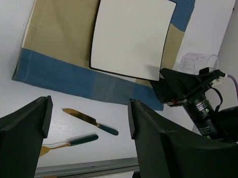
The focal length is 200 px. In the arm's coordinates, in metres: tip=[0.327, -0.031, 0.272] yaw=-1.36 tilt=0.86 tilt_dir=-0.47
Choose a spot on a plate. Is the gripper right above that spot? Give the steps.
Plate: pixel (133, 31)
Going straight down, the gripper lands at: (5, 59)
Error right in the image ≈ 0.300 m
Error up in the image ≈ 0.043 m
Image right, in the arm's axes = (cos(yaw), sin(yaw)) = (cos(-1.36), sin(-1.36)) = (0.209, -0.978)
Image up, in the arm's axes = (-sin(yaw), cos(yaw)) = (0.978, 0.209)
Move = error right × image right + error up × image up = 0.300 × (0.209, -0.978) + 0.043 × (0.978, 0.209) = (0.105, -0.284) m
Goal = tip + move = (0.327, -0.031) + (0.105, -0.284) = (0.432, -0.315) m
Distance to move = √(0.105² + (-0.284)²) = 0.303 m
Lined up (within 0.02 m)? 0.303 ≥ 0.02, so no
